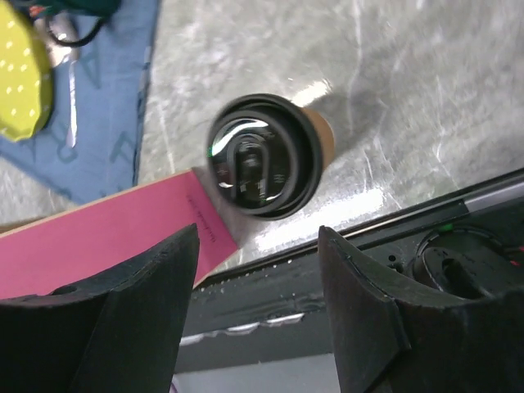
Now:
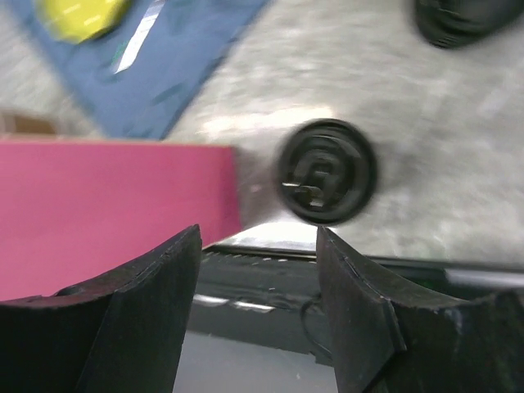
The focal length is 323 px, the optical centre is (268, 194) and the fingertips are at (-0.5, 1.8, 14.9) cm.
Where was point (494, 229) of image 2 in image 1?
[496, 130]
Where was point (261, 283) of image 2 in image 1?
[282, 293]
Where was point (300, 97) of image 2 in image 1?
[229, 89]
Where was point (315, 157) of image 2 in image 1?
[235, 147]
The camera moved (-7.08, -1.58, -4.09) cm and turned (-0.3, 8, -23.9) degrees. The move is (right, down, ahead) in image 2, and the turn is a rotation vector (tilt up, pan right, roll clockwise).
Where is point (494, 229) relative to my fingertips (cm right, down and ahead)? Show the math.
In image 1: (496, 130)
Lens distortion: small
With the camera's turn undone = (496, 130) rotated by (0.3, -8, 23.9) degrees = (441, 215)
Shift in x = 441 - 494 = -53 px
Pixels from centre = 441 - 268 = 173 px
Depth = (focal length · move right - pixels from centre · move ahead) / shift = (323 · (-7.08) - 173 · (-4.09)) / (-53) = (-2286.84 - (-707.57)) / (-53) = -1579.27 / (-53) = 29.8 cm
Right of the camera ≈ 21.2 cm
Down from the camera ≈ 3.3 cm
Offset = (right, down, depth) - fingertips = (21.2, 3.3, 29.8) - (-0.5, 1.8, 14.9) = (21.7, 1.5, 14.9) cm
Would closing now pinch that exact spot? no
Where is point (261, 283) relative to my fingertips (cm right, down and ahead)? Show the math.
In image 1: (282, 293)
Lens distortion: small
With the camera's turn undone = (282, 293) rotated by (0.3, -8, 23.9) degrees = (197, 280)
Shift in x = 197 - 261 = -64 px
Pixels from centre = 197 - 268 = -71 px
Depth = (focal length · move right - pixels from centre · move ahead) / shift = (323 · (-7.08) - (-71) · (-4.09)) / (-64) = (-2286.84 - 290.39) / (-64) = -2577.23 / (-64) = 40.3 cm
Right of the camera = (x - centre x) · depth / focal length = (261 - 268) · 40.3 / 323 = -0.9 cm
Down from the camera = (y - centre y) · depth / focal length = (283 - 194) · 40.3 / 323 = 11.1 cm
Offset = (right, down, depth) - fingertips = (-0.9, 11.1, 40.3) - (-0.5, 1.8, 14.9) = (-0.4, 9.3, 25.4) cm
Would closing now pinch that exact spot? no
